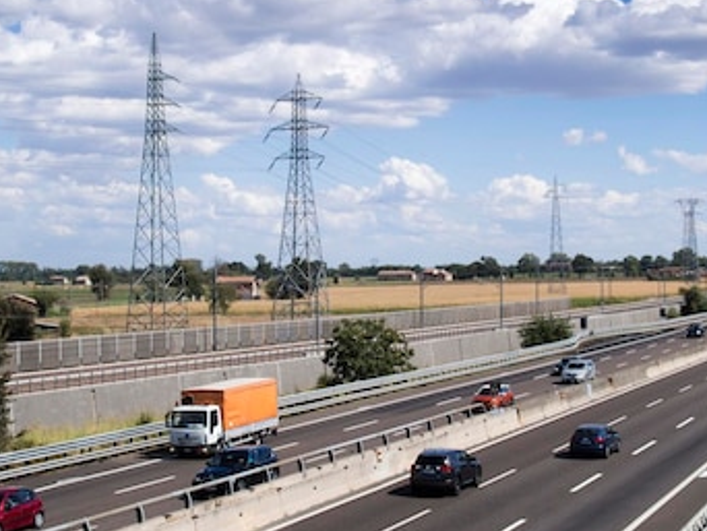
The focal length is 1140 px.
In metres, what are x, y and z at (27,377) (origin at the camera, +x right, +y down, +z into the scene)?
(-18.18, 6.24, 64.06)

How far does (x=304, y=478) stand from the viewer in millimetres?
30567

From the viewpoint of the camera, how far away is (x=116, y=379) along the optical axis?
208 feet

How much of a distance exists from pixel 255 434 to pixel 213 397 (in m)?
2.86

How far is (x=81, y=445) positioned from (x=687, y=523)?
2194cm

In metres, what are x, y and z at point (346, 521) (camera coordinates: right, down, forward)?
(-0.18, 6.45, 28.76)

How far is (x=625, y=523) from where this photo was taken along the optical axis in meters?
28.3

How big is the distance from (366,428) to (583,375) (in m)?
20.8

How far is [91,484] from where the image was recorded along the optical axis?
119ft

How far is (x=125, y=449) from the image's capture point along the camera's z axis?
43.0m

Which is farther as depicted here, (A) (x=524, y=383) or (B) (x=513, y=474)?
(A) (x=524, y=383)

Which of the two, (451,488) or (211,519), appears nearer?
(211,519)

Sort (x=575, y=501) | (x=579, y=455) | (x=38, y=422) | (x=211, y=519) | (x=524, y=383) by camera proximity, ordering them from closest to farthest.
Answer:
(x=211, y=519)
(x=575, y=501)
(x=579, y=455)
(x=38, y=422)
(x=524, y=383)

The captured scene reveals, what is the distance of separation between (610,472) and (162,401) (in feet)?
82.1

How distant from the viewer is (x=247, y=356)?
78.9m

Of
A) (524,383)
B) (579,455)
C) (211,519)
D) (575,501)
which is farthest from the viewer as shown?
(524,383)

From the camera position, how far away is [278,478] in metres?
31.7

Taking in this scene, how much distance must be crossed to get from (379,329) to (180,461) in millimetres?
26848

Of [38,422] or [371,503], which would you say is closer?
[371,503]

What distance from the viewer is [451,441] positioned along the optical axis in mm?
40447

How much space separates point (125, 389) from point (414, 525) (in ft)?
87.5

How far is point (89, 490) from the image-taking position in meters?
34.8

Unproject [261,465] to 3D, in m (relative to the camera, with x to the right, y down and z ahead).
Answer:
(-2.49, 5.45, 31.07)
